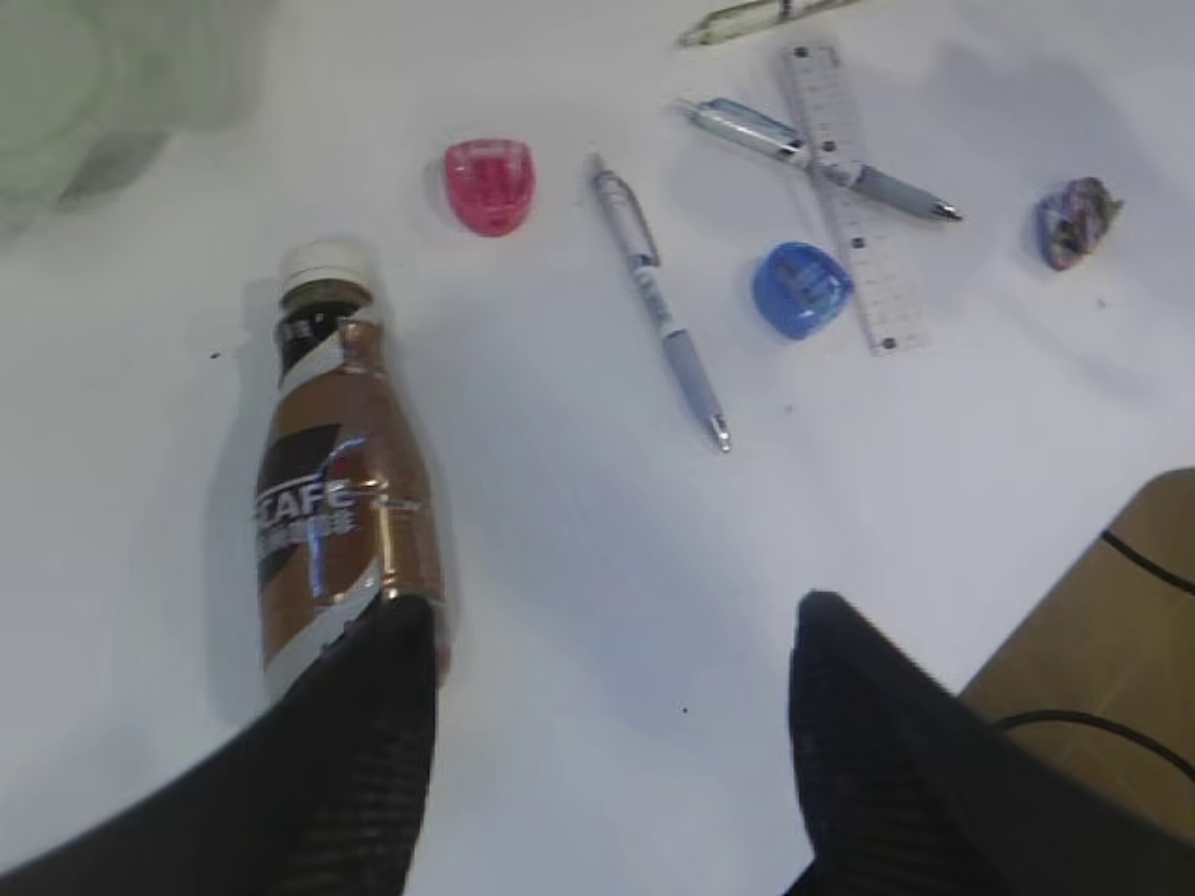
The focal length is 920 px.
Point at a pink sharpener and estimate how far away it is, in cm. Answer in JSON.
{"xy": [488, 172], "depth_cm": 38.8}
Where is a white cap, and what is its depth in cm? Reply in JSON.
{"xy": [325, 260], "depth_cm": 33.6}
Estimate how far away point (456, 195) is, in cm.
38.6
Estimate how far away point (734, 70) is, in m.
0.455
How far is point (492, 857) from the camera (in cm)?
31.8
